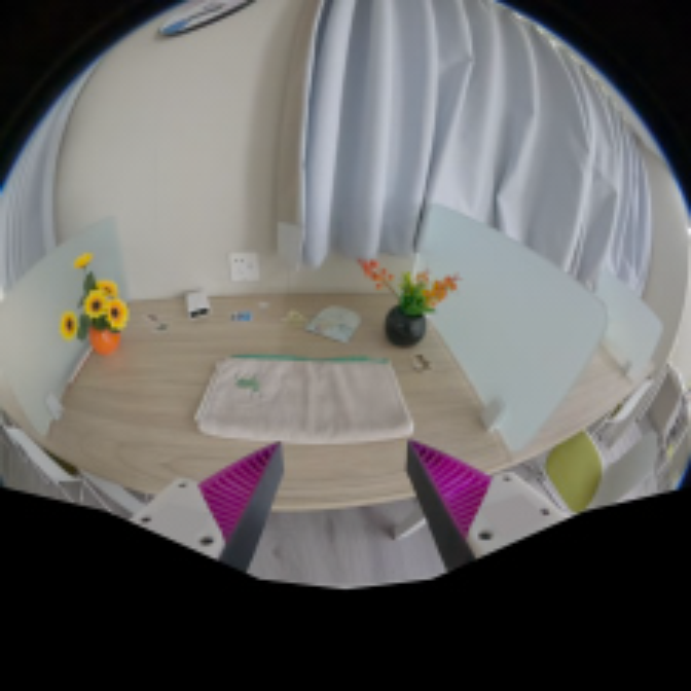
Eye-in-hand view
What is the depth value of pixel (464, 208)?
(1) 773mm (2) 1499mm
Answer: 1
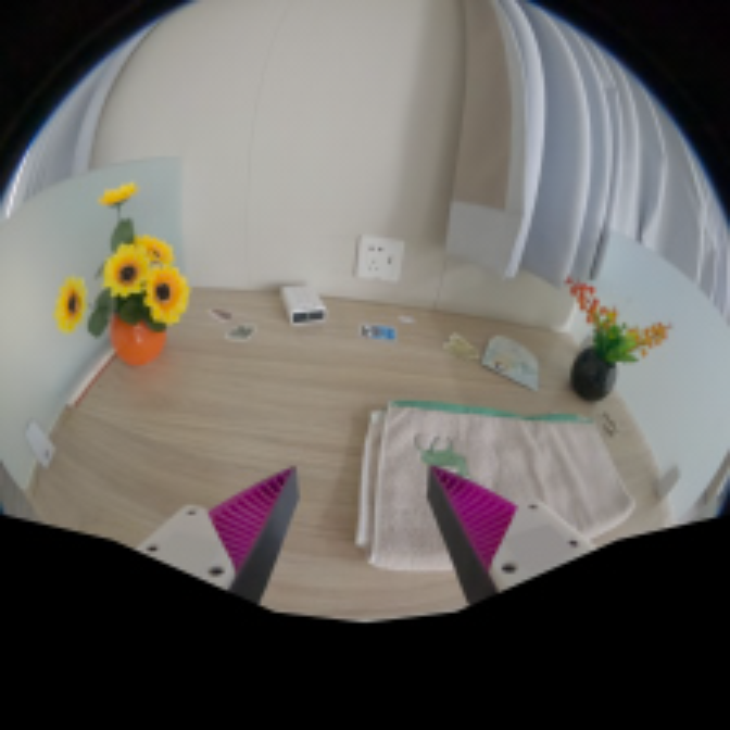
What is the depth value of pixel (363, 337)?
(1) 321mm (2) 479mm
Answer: 2
